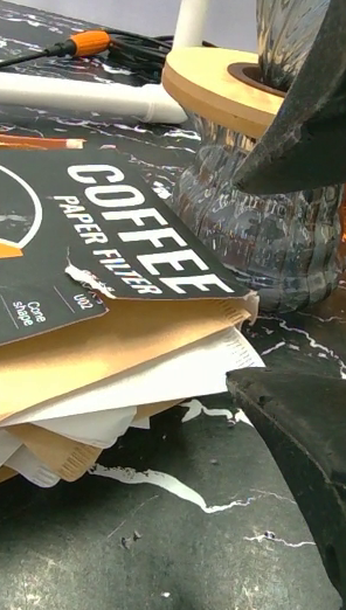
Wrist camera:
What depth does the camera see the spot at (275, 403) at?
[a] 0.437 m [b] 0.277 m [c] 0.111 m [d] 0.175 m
c
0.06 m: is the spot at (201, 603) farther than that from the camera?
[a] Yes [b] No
a
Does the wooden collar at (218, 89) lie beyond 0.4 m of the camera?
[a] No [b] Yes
a
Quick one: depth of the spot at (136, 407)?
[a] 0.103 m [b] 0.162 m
b
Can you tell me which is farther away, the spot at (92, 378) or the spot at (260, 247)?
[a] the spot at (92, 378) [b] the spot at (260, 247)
b
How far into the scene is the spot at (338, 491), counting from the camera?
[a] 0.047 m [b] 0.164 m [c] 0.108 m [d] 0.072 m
d
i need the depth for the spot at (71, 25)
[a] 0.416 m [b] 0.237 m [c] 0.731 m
c
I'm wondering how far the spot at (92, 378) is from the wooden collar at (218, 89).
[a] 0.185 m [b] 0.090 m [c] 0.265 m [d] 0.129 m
d
